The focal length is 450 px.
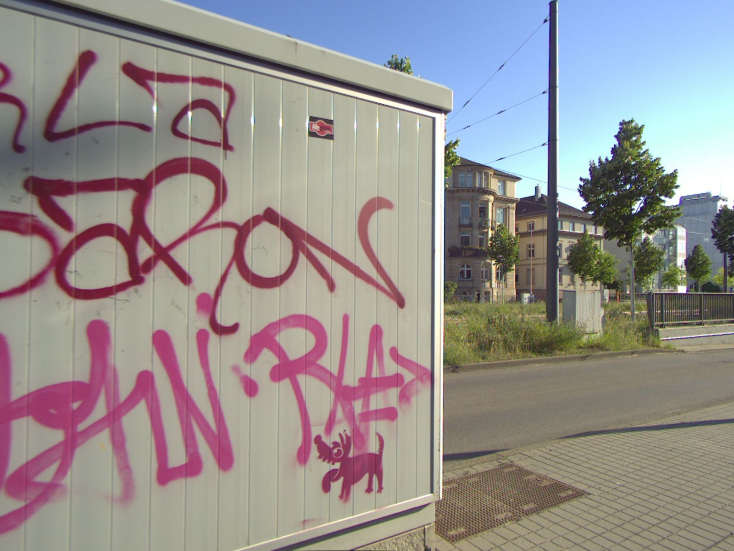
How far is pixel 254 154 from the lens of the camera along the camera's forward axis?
1.49 metres

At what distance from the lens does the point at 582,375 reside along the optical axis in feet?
25.9

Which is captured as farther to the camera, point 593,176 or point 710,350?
point 593,176

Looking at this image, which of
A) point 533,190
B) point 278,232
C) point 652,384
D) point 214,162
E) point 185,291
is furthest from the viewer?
point 533,190

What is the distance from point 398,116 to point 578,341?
11.5 meters

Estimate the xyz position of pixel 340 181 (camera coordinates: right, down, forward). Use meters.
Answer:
(-0.09, -0.32, 1.59)

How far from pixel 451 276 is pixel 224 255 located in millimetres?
55273

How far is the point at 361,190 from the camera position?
5.45ft

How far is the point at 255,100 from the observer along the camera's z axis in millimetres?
1319

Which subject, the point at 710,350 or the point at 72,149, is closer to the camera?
the point at 72,149

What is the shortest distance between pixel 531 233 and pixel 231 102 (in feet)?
237

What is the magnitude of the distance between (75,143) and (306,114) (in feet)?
2.35

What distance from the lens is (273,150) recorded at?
4.48ft

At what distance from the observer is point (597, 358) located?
32.0 feet

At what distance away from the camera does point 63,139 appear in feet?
3.84

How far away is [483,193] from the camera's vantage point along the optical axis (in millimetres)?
56648

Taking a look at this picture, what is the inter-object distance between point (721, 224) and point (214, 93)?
2555 cm

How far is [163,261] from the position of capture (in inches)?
50.6

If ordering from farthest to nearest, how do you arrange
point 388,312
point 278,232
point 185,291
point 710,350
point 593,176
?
point 593,176 → point 710,350 → point 388,312 → point 278,232 → point 185,291

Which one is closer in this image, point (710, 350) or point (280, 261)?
point (280, 261)

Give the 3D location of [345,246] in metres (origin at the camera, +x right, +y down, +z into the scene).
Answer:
(-0.08, -0.10, 1.60)

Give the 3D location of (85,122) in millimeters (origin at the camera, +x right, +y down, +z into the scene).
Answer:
(-776, -405, 1216)

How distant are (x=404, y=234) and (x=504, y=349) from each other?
8.44 m
